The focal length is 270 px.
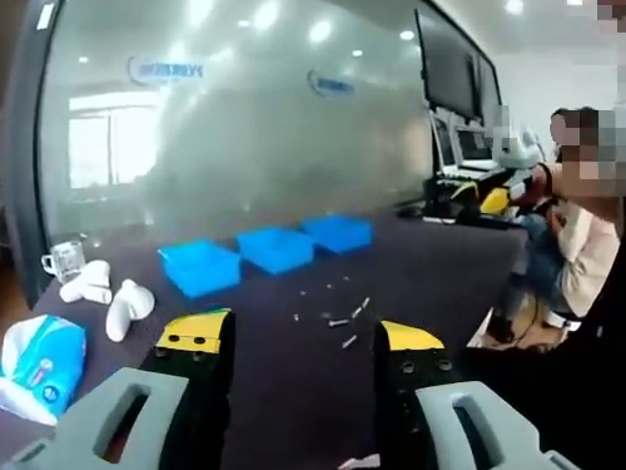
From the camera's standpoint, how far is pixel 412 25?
1.237 m

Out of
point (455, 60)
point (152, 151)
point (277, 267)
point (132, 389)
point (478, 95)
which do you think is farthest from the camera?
point (478, 95)

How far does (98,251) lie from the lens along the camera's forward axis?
568 millimetres

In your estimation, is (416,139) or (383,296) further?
(416,139)

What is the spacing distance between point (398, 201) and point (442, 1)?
1901mm

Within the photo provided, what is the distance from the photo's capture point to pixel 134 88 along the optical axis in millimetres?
534

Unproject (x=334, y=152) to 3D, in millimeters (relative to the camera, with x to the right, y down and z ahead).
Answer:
(89, -324, 1012)

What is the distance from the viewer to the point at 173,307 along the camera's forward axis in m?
0.383

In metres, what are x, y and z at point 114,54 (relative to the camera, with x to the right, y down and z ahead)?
(-0.564, -0.494, 0.460)

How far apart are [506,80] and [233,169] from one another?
3.569m

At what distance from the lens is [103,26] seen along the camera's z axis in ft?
1.317

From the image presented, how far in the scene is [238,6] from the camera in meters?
0.638

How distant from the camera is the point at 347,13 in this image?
91.9 centimetres

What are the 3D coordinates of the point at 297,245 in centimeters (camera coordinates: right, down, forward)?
(-3.1, 2.0, 53.3)

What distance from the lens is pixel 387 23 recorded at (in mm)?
1094

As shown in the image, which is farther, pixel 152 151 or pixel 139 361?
pixel 152 151

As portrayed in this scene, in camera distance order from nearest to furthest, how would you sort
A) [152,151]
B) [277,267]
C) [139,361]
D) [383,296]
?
1. [139,361]
2. [383,296]
3. [277,267]
4. [152,151]

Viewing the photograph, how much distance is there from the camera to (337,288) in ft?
1.474

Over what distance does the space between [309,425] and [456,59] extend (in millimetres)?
1332

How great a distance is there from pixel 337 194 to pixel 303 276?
611 millimetres

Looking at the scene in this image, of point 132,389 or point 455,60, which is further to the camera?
point 455,60

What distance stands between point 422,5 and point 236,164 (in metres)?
1.918

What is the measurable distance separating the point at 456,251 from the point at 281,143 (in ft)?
2.107
